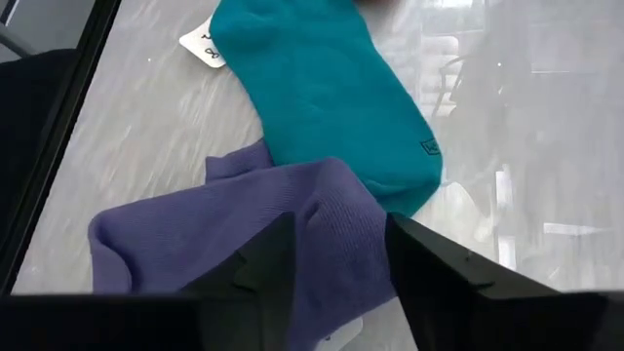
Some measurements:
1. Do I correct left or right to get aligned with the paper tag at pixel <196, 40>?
It's left for the paper tag at pixel <196, 40>.
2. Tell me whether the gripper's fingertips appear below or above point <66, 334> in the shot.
The gripper's fingertips appear above point <66, 334> in the shot.
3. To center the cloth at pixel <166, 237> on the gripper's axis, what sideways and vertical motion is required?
The alignment correction needed for the cloth at pixel <166, 237> in the end effector's frame is 0.078 m to the left and 0.023 m down.
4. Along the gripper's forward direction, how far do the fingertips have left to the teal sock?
About 0.071 m, forward only.
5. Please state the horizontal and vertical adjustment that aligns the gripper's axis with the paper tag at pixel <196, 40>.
The gripper should go 0.084 m to the left and 0.066 m up.
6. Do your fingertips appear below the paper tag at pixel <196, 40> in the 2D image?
Yes.
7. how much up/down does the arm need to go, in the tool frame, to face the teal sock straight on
Offset is 0.031 m up.
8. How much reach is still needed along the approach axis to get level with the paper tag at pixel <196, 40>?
0.123 m forward.
